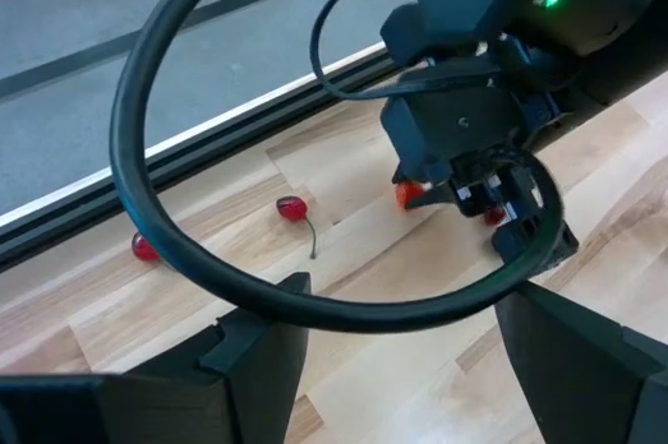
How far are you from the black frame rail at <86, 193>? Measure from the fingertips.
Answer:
283 millimetres
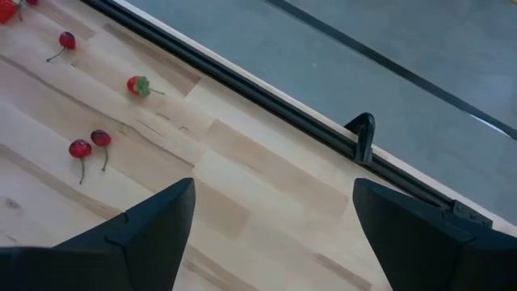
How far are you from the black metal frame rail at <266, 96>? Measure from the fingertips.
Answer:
294 millimetres
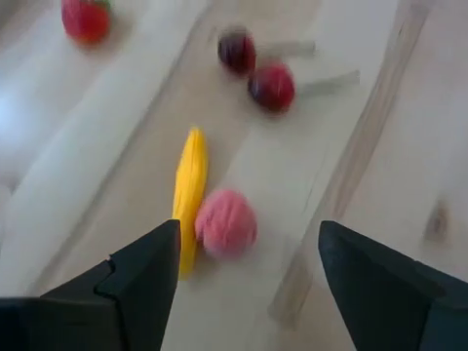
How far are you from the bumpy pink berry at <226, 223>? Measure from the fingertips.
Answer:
18 millimetres
